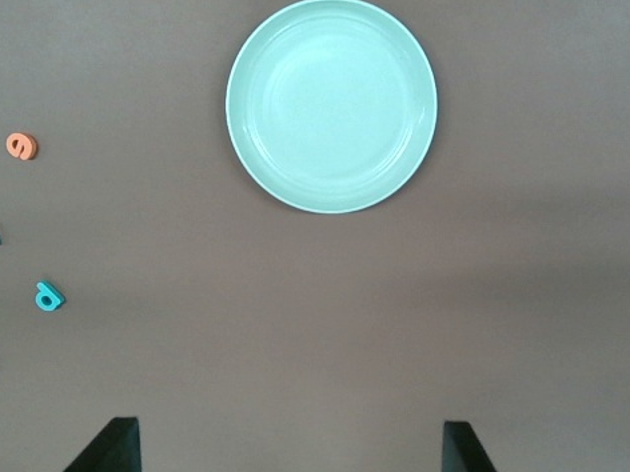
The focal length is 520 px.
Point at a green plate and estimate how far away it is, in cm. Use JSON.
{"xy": [251, 143], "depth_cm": 50.6}
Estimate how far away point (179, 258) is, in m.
0.554
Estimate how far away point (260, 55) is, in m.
0.483
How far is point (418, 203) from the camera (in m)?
0.533
